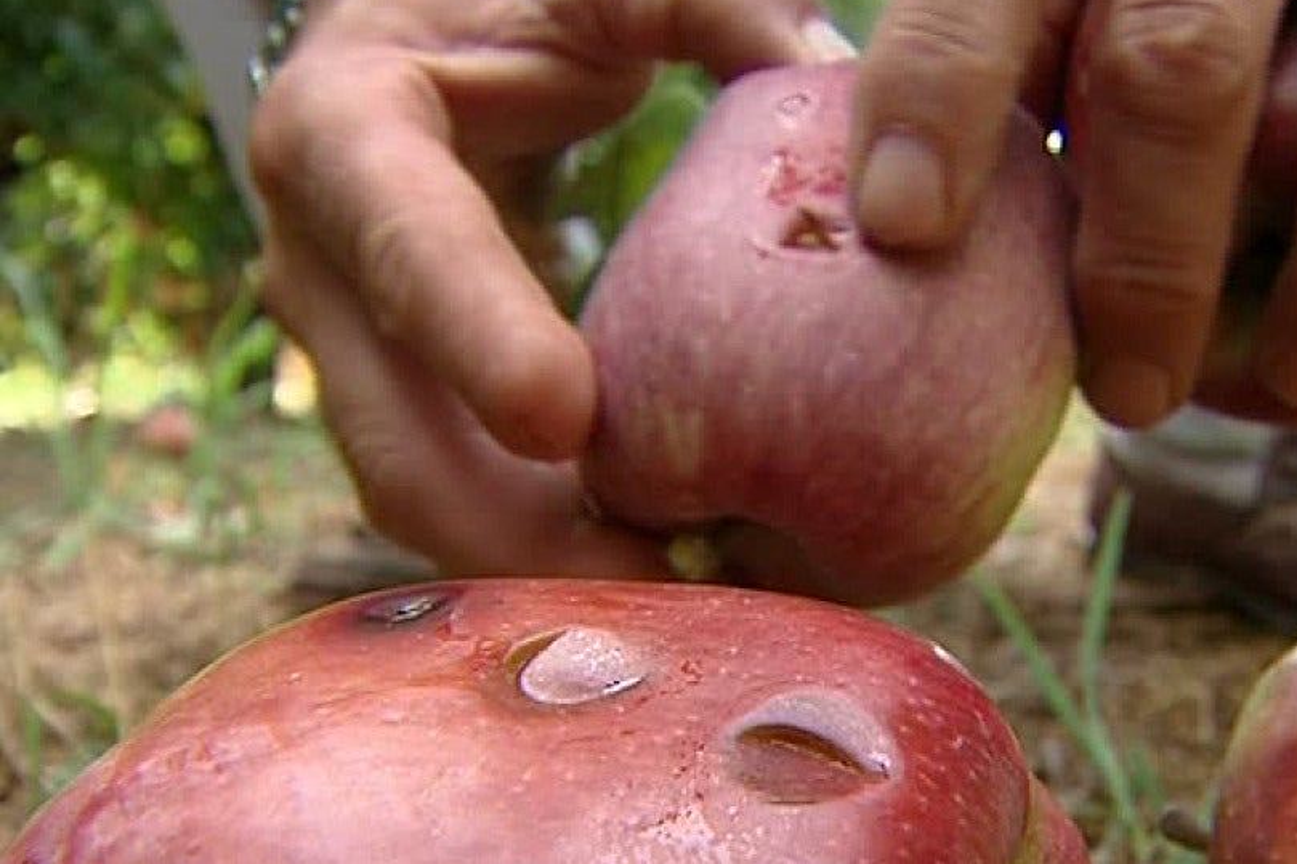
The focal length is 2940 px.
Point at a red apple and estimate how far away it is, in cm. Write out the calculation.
Pixel: (826, 355)
Endpoints: (691, 143), (961, 566)
Span in the image = sqrt((961 - 691)^2 + (566 - 143)^2) = 502 px
Actual span: about 6.8 cm
Depth = focal length * actual span / span in the image = 2940 * 6.8 / 502 = 39.8 cm
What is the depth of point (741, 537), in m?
0.418
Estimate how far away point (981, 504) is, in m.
0.405
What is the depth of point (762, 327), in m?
0.392
